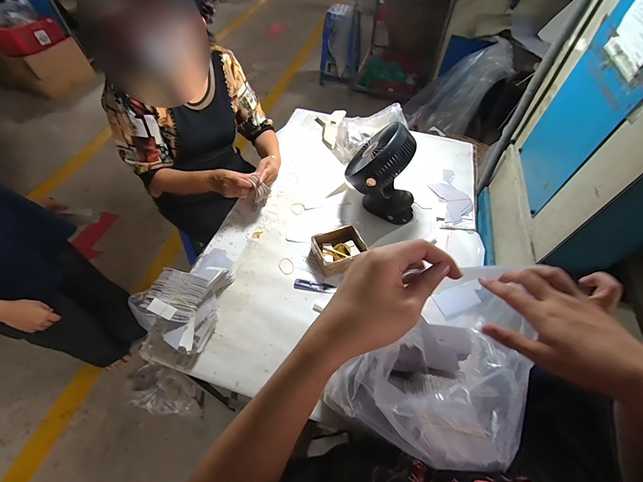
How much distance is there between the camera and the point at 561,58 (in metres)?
0.670

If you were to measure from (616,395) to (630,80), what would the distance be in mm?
460

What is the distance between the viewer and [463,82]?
6.916ft

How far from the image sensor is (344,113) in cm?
110.7

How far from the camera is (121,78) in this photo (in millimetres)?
745

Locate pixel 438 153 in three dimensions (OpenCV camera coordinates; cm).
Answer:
(42.9, -32.1, 108.0)

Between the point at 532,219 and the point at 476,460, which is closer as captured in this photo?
the point at 476,460

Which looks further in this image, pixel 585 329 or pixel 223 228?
pixel 223 228

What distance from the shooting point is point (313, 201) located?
41.06 inches

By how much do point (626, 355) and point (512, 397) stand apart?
12.4cm

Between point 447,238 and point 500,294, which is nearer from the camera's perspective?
point 500,294

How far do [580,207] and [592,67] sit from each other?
0.283 metres

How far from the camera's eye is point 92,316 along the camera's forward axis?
1.109 metres

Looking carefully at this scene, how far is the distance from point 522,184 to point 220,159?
3.071ft

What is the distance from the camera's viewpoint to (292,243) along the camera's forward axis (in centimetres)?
83.1

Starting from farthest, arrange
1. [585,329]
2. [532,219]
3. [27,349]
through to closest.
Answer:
1. [27,349]
2. [532,219]
3. [585,329]

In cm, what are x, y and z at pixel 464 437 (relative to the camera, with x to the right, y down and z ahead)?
(15.6, 21.4, 32.0)

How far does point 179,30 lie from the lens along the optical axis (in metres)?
0.744

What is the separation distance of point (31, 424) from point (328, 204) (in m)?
1.652

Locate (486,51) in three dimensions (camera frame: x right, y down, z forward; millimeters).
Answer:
(1196, -1376, 2136)

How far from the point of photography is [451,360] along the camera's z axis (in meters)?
0.439

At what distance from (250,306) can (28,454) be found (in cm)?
139.0

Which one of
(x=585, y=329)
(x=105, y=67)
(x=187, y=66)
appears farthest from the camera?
(x=187, y=66)
